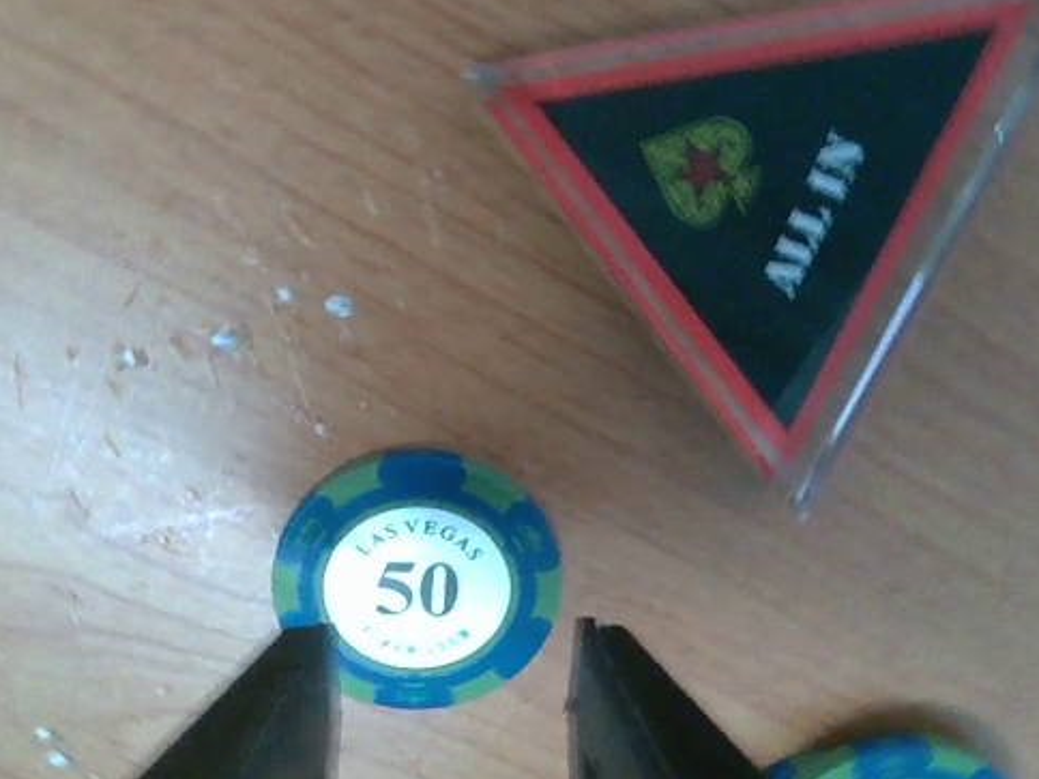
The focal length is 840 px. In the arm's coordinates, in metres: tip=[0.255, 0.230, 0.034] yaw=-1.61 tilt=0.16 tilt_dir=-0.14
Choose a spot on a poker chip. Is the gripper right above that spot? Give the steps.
Poker chip: at (421, 552)
Where the gripper would land: (451, 570)
Error right in the picture ≈ -0.004 m
Error up in the picture ≈ 0.003 m
Picture right, in the arm's axes = (cos(yaw), sin(yaw)) = (cos(-1.61), sin(-1.61)) = (-0.039, -0.999)
Picture up, in the arm's axes = (-sin(yaw), cos(yaw)) = (0.999, -0.039)
Move = error right · picture right + error up · picture up = -0.004 · (-0.039, -0.999) + 0.003 · (0.999, -0.039) = (0.003, 0.004) m
New position = tip + move = (0.255, 0.230) + (0.003, 0.004) = (0.258, 0.234) m
Length of the move = √(0.003² + 0.004²) = 0.005 m
Lined up (within 0.02 m)? 0.005 < 0.02, so yes
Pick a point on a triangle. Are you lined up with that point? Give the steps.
Triangle: at (773, 177)
Where the gripper would land: (451, 570)
Error right in the picture ≈ 0.037 m
Error up in the picture ≈ 0.053 m
Picture right, in the arm's axes = (cos(yaw), sin(yaw)) = (cos(-1.61), sin(-1.61)) = (-0.039, -0.999)
Picture up, in the arm's axes = (-sin(yaw), cos(yaw)) = (0.999, -0.039)
Move = error right · picture right + error up · picture up = 0.037 · (-0.039, -0.999) + 0.053 · (0.999, -0.039) = (0.052, -0.039) m
New position = tip + move = (0.255, 0.230) + (0.052, -0.039) = (0.307, 0.191) m
Length of the move = √(0.052² + (-0.039)²) = 0.065 m
Lined up (within 0.02 m)? 0.065 ≥ 0.02, so no
